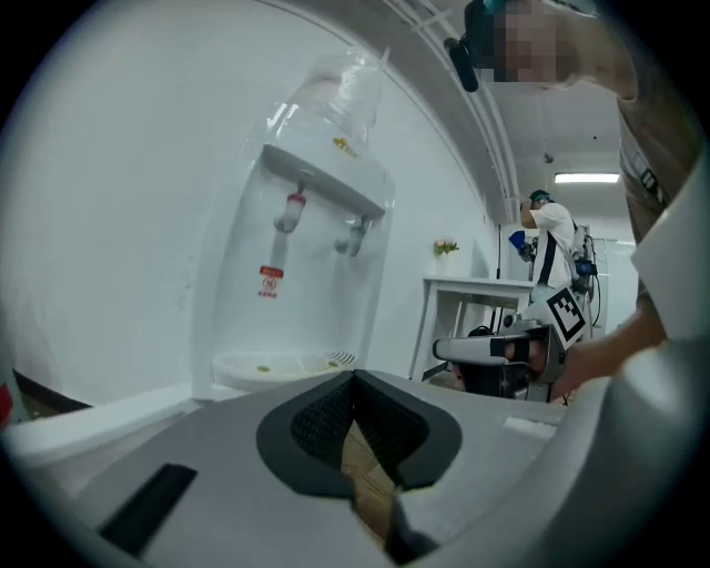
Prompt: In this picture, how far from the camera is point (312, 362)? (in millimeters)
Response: It's 250 mm away.

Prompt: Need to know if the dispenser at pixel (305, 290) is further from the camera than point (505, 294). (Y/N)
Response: N

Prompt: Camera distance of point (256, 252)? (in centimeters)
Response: Roughly 21.2 cm.

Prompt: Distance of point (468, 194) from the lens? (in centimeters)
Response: That's 172.3 cm.

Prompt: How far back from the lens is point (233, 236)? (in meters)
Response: The camera is 0.180 m from point (233, 236).

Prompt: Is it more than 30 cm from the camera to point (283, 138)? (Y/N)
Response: N

